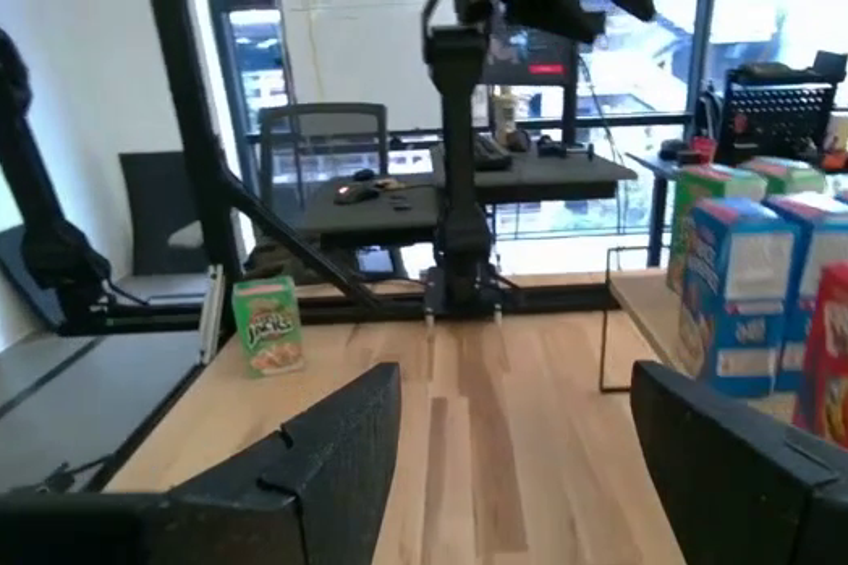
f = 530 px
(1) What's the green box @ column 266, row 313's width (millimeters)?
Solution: ~77 mm
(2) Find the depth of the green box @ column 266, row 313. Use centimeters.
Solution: ~66.4 cm
